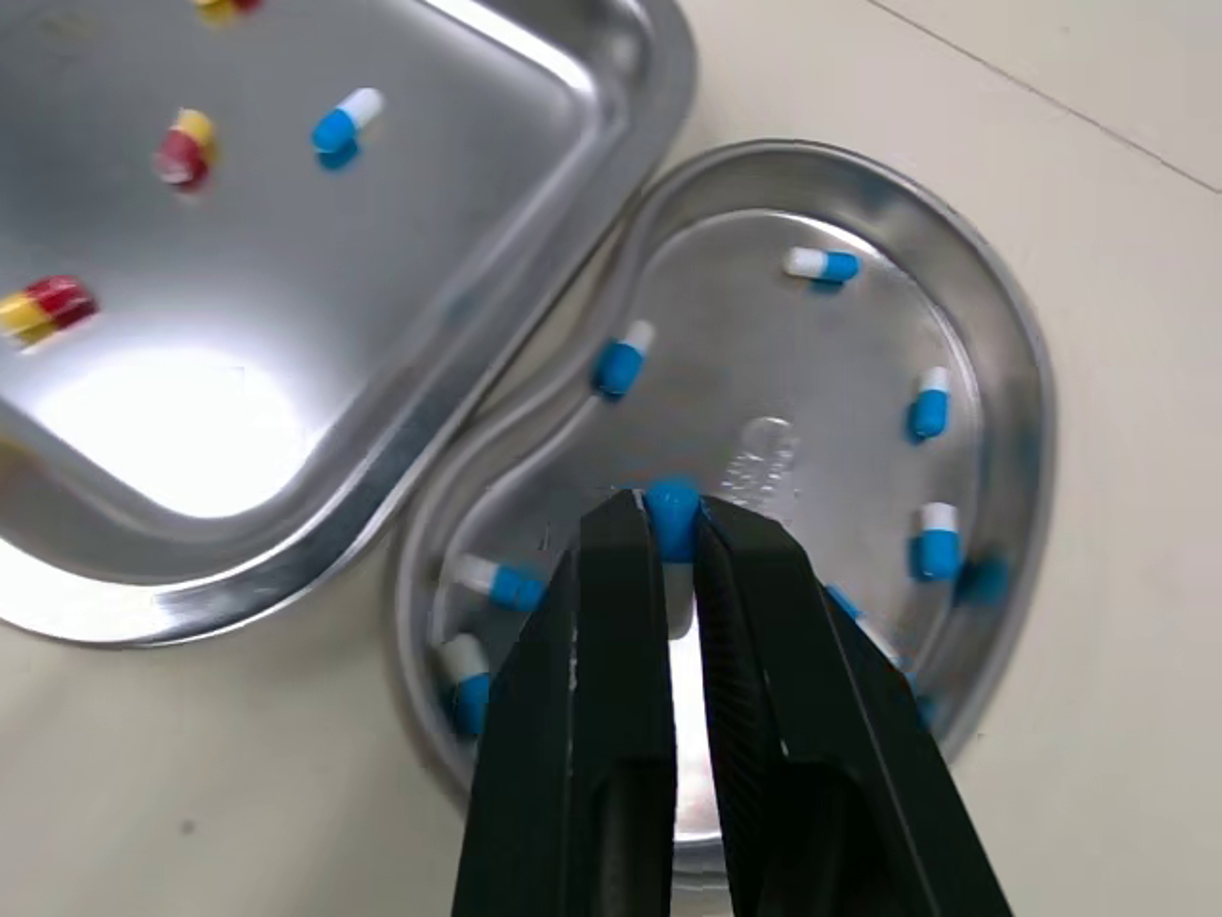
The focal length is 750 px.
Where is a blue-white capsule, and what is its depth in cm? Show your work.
Pixel: (821, 266)
Edges: (785, 261), (859, 269)
Apparent size = √((859 − 785)² + (269 − 261)²) = 74 px
Physical size ≈ 2.0 cm
Distance = focal length × physical size ÷ apparent size = 750 × 2.0 ÷ 74 = 20.3 cm
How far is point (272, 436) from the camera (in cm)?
16.9
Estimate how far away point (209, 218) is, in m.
0.186
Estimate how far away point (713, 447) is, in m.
0.183
